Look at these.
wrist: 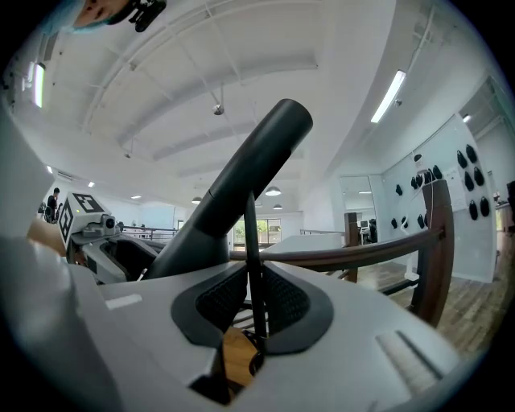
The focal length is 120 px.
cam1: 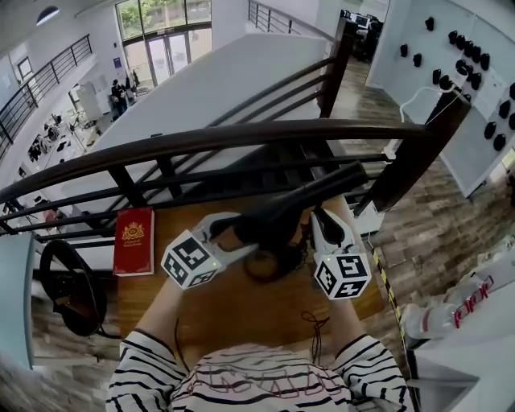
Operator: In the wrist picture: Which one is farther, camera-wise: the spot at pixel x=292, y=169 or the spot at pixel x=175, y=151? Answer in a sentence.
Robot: Of the spot at pixel x=292, y=169 and the spot at pixel x=175, y=151, the one farther from the camera is the spot at pixel x=292, y=169.
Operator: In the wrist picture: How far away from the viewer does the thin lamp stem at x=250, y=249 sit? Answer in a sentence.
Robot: The camera is separated from the thin lamp stem at x=250, y=249 by 0.11 metres.
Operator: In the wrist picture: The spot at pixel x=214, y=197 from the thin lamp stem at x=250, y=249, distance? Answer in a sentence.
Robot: The direct distance between the spot at pixel x=214, y=197 and the thin lamp stem at x=250, y=249 works out to 0.06 metres.
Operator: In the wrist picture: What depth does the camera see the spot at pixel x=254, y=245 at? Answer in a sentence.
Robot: The camera is separated from the spot at pixel x=254, y=245 by 0.11 metres.
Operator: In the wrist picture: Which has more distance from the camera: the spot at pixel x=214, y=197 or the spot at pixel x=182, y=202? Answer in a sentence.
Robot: Between the spot at pixel x=182, y=202 and the spot at pixel x=214, y=197, the greater distance from the camera belongs to the spot at pixel x=182, y=202.
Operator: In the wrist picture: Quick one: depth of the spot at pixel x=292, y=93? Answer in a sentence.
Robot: The estimated depth of the spot at pixel x=292, y=93 from the camera is 2.05 metres.
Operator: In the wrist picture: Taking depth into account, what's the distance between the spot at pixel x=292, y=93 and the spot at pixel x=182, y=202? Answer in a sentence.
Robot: Going straight from the spot at pixel x=292, y=93 to the spot at pixel x=182, y=202 covers 6.40 metres.
